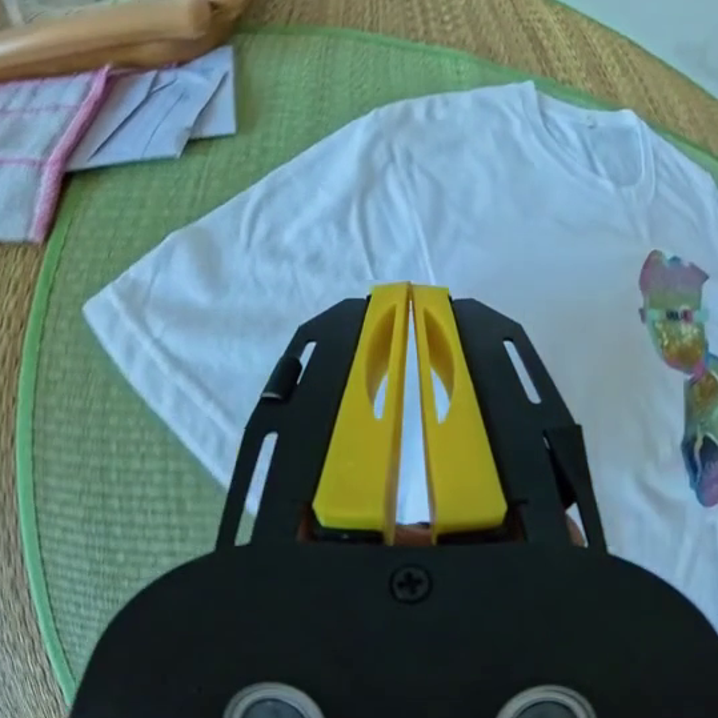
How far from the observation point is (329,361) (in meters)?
0.094

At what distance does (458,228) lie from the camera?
0.767 ft

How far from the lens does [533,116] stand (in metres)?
0.273

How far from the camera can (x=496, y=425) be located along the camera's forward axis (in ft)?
0.249

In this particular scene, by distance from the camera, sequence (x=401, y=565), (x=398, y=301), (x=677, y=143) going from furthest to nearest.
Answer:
(x=677, y=143) → (x=398, y=301) → (x=401, y=565)

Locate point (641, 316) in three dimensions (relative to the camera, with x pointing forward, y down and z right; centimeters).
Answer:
(25.5, -2.8, 23.6)

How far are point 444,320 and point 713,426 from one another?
1.134 feet

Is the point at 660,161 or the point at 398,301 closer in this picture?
the point at 398,301

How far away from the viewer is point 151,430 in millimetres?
182

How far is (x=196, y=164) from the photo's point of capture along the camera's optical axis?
21.3cm

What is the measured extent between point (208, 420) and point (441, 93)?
0.303 meters

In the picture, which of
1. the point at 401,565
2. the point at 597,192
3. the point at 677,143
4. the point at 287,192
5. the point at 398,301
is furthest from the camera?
the point at 677,143

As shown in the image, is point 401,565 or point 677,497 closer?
point 401,565

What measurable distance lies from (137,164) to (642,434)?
411 mm

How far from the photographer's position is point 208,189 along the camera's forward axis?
0.696ft

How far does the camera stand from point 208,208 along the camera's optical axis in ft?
0.689

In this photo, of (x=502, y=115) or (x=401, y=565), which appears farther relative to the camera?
(x=502, y=115)

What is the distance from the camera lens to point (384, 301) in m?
0.111

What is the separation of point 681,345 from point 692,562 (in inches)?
7.81

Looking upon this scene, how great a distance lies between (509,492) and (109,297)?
0.216 m

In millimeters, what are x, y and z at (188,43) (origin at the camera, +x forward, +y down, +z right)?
(202, -226, -140)

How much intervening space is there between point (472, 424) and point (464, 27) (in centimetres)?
44.3

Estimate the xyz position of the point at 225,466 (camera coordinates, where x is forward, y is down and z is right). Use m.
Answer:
(0.186, 0.056, -0.069)
